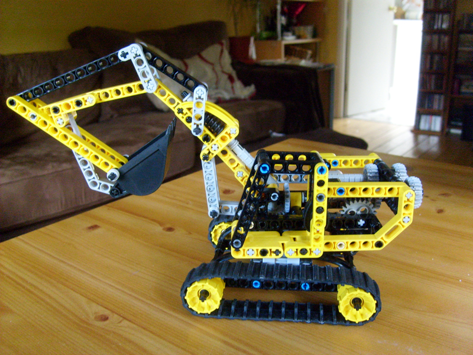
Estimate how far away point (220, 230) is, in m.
0.395
